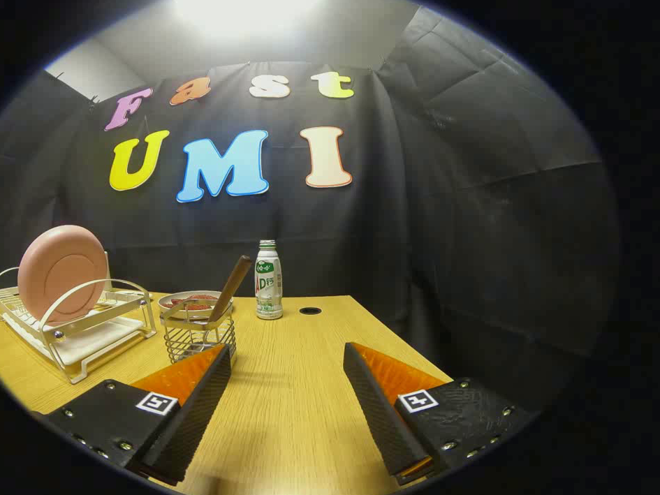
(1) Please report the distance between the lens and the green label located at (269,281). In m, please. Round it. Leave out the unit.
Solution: 0.47
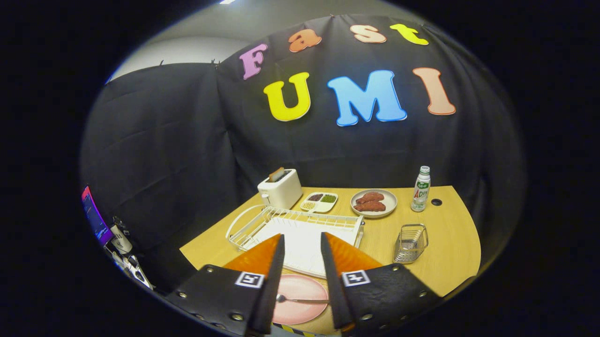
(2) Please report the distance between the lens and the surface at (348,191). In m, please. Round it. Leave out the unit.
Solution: 0.79
